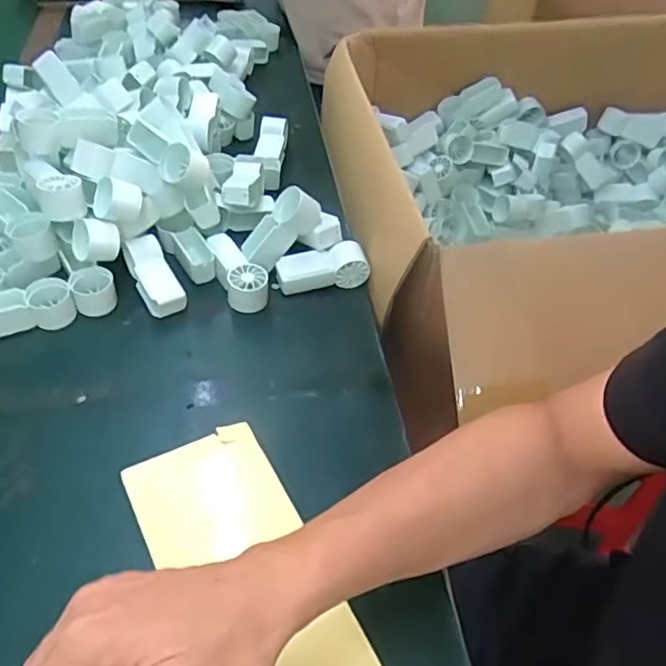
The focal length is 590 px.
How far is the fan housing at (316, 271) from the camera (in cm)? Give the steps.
Edges: (278, 282), (367, 260)
Physical span ~ 9.4 cm
Span in pixels = sqrt((367 - 278)**2 + (282 - 260)**2) = 92 px
Depth = focal length * physical span / span in pixels = 590 * 9.4 / 92 = 60.3 cm
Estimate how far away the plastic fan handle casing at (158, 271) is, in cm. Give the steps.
Edges: (133, 238), (174, 314)
Physical span ~ 8.5 cm
Span in pixels = sqrt((174 - 133)**2 + (314 - 238)**2) = 86 px
Depth = focal length * physical span / span in pixels = 590 * 8.5 / 86 = 58.3 cm
